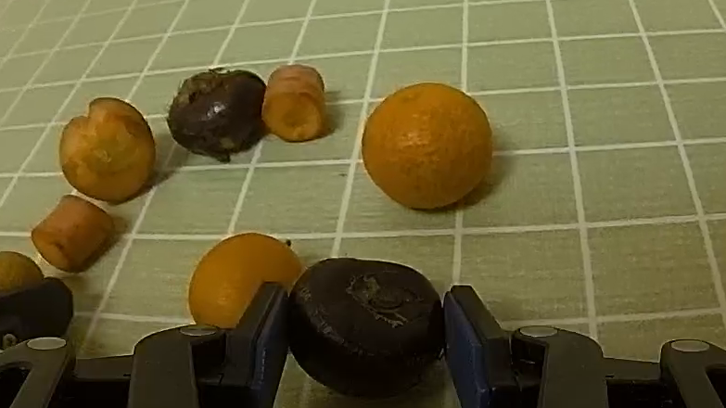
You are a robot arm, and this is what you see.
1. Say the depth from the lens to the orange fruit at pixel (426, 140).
0.200 metres
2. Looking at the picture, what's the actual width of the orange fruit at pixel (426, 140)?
0.038 metres
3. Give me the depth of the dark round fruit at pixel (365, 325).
0.127 metres
